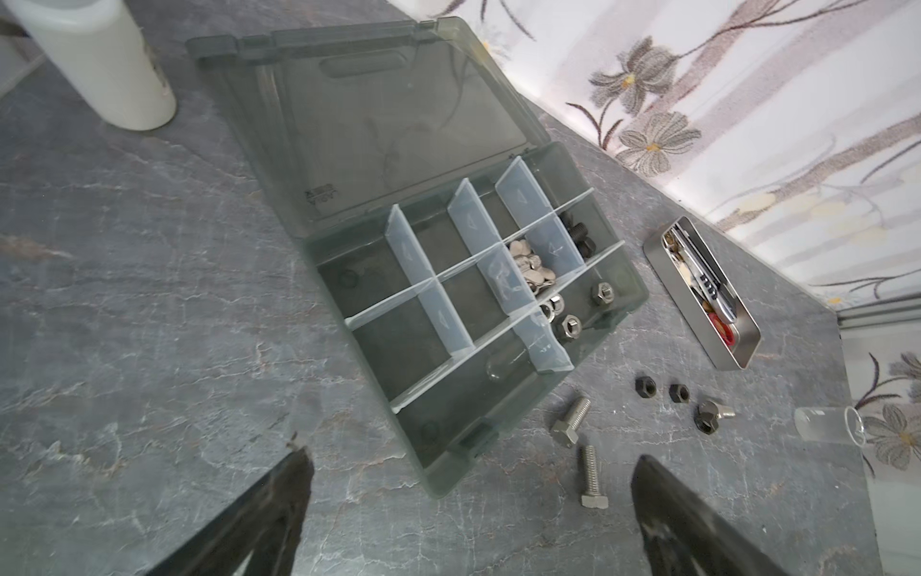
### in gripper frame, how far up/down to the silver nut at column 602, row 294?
down: 0.099 m

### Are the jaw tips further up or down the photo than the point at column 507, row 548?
up

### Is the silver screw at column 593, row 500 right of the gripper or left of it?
right

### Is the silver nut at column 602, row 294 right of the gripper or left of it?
right

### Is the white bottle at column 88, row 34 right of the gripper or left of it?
left

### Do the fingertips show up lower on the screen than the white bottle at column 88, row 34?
yes

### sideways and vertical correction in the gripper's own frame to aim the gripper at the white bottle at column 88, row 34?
left: 0.218 m; up: 0.124 m

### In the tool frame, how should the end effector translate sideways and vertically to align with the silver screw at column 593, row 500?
right: 0.116 m; down: 0.214 m

